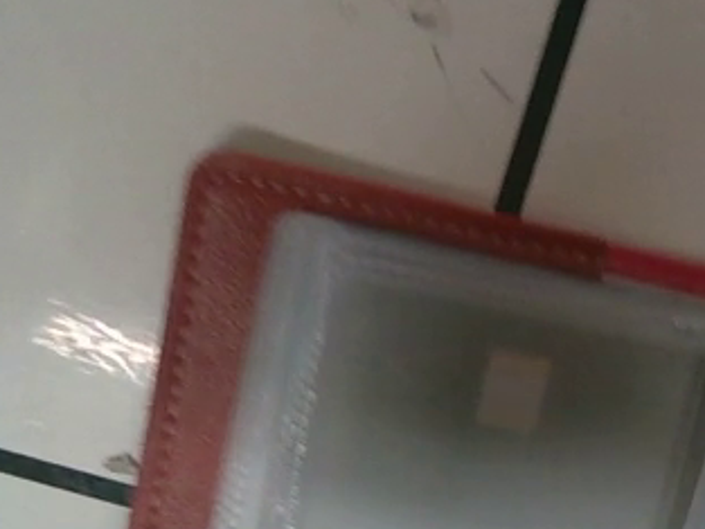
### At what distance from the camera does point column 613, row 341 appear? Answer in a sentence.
Along the camera's viewing axis, point column 613, row 341 is 11.9 cm out.

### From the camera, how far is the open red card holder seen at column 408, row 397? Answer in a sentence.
The estimated depth of the open red card holder seen at column 408, row 397 from the camera is 12.4 cm.

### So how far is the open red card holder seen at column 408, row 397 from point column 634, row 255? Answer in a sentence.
From the open red card holder seen at column 408, row 397 to point column 634, row 255 it is 3.7 cm.

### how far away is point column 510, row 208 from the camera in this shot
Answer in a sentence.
By my estimate, point column 510, row 208 is 12.3 cm from the camera.

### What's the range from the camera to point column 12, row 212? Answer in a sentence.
Point column 12, row 212 has a depth from the camera of 13.3 cm.

